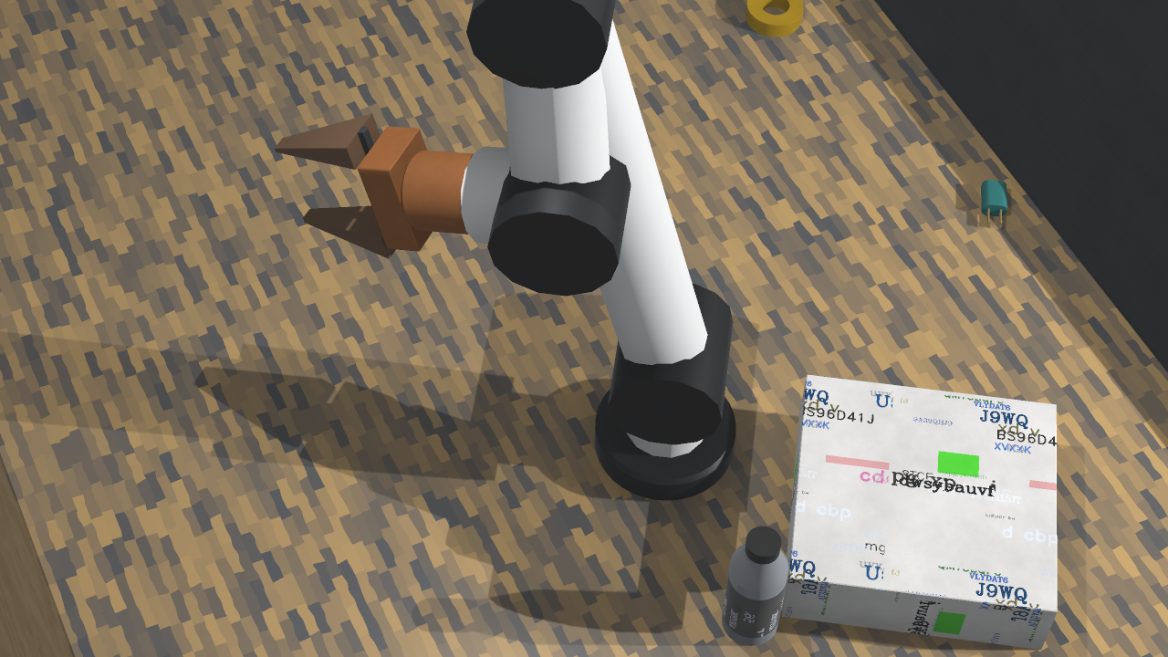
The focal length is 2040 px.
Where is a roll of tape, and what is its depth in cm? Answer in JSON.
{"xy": [774, 21], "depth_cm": 226.3}
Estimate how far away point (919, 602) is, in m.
1.788
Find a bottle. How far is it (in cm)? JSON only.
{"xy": [755, 588], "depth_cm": 174.3}
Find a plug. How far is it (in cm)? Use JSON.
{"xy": [994, 199], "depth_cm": 211.5}
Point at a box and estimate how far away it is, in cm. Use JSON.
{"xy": [923, 513], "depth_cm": 182.5}
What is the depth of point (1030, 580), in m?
1.786
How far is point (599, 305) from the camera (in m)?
2.047
